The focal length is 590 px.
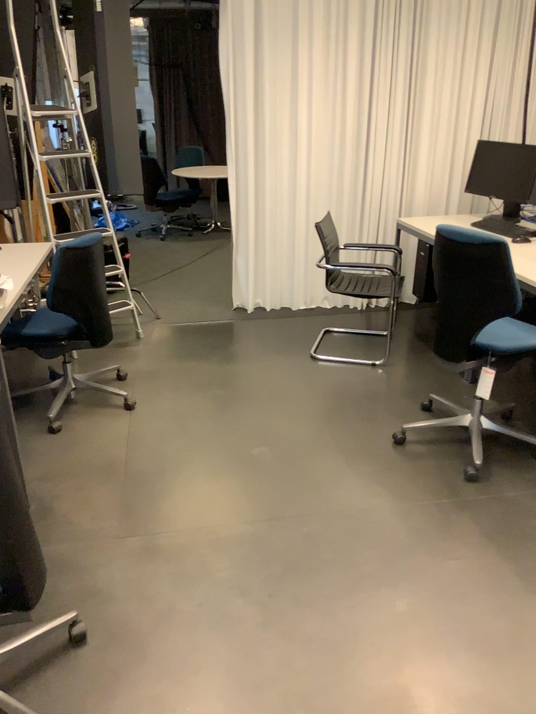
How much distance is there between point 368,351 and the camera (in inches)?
152

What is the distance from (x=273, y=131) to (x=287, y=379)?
71.9 inches

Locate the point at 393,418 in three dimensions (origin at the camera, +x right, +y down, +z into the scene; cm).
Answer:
(65, 36, 304)

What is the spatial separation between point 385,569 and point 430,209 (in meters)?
3.15

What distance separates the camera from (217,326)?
4.31 meters

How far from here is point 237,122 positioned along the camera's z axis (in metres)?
4.09

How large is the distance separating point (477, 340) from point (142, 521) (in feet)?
5.07

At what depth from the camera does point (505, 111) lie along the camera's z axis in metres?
4.27

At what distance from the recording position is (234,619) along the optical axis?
1.84 meters

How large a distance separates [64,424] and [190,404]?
0.65 meters

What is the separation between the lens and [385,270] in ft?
13.0

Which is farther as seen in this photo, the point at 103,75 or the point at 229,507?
the point at 103,75

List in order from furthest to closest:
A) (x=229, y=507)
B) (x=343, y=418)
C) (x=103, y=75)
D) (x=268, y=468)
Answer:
(x=103, y=75)
(x=343, y=418)
(x=268, y=468)
(x=229, y=507)

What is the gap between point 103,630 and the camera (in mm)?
1809

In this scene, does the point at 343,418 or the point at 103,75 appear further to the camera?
the point at 103,75

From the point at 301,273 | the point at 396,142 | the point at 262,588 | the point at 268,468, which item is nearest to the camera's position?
the point at 262,588

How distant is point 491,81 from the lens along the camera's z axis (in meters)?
4.20

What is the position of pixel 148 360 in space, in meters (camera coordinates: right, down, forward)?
(-0.75, 0.07, 3.73)

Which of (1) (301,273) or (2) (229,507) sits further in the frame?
(1) (301,273)

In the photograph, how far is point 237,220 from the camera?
439 centimetres

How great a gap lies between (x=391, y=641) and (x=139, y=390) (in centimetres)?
201

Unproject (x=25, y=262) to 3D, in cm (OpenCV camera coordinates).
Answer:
(-132, -48, 323)

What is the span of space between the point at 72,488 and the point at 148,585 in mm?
697
